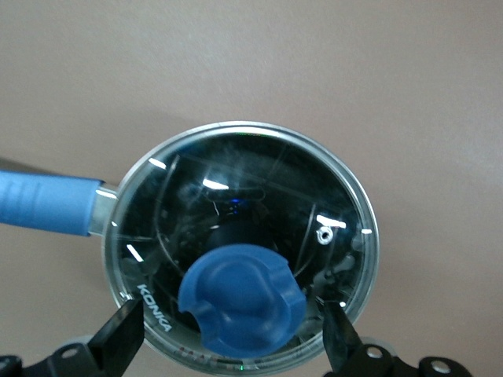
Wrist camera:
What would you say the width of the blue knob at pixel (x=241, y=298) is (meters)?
~0.052 m

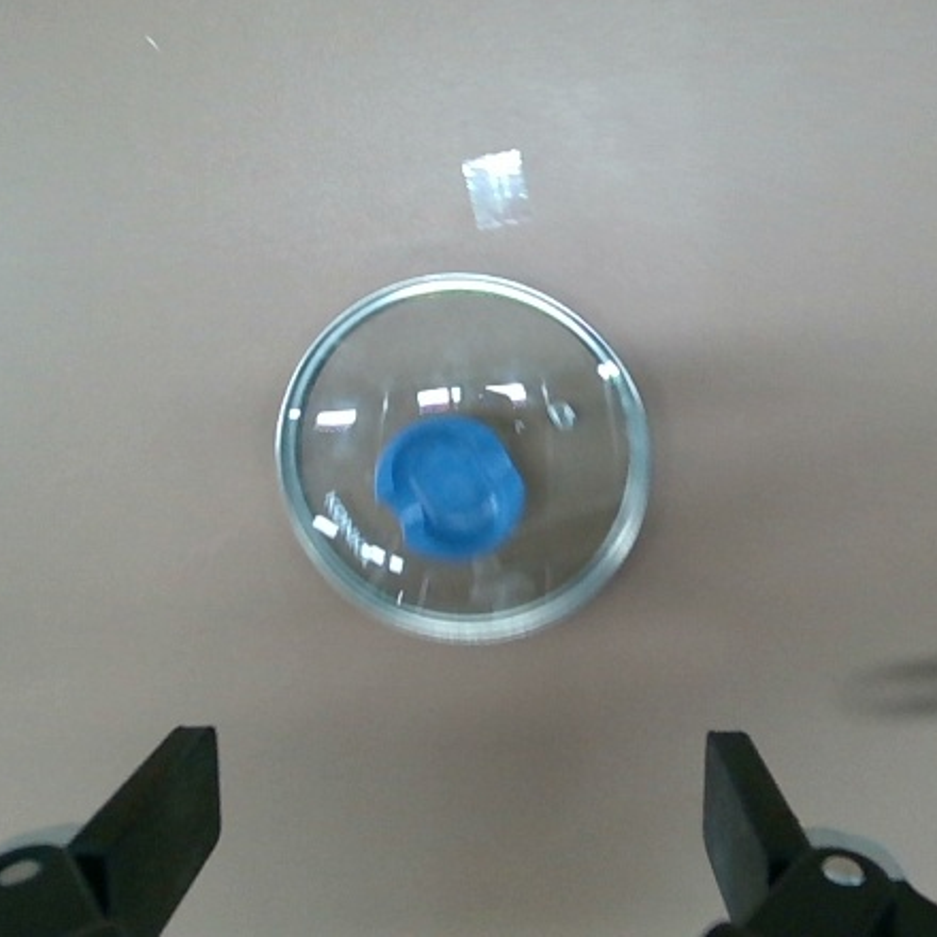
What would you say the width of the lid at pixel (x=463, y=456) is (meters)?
~0.170 m

